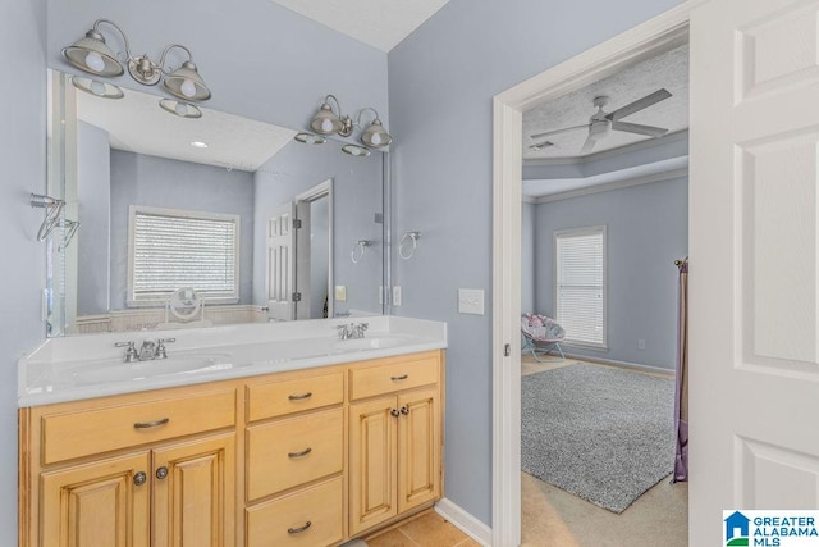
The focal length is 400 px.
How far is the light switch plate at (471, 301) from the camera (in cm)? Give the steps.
Endpoints: (471, 288), (471, 314)
Physical size ≈ 12.9 cm
Size in pixels = 314 - 288 = 26 px
Depth = focal length * physical size / size in pixels = 400 * 12.9 / 26 = 198.5 cm
